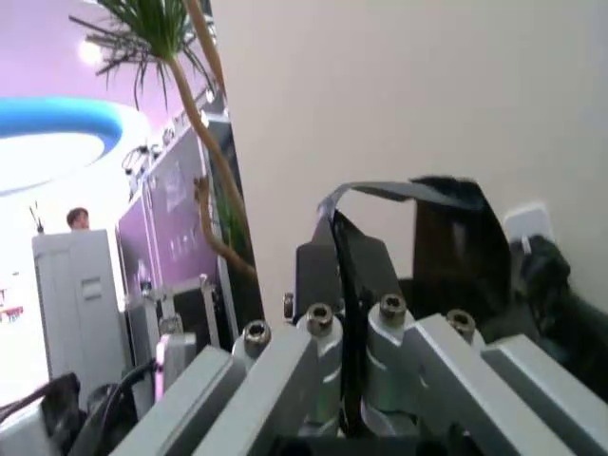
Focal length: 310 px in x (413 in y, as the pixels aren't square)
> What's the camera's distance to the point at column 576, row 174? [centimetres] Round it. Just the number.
37
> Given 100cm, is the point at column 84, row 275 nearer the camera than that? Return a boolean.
false
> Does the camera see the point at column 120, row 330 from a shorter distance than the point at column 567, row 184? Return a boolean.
false
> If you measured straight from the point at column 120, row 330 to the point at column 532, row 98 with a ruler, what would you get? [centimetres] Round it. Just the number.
165
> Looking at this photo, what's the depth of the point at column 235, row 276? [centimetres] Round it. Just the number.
154
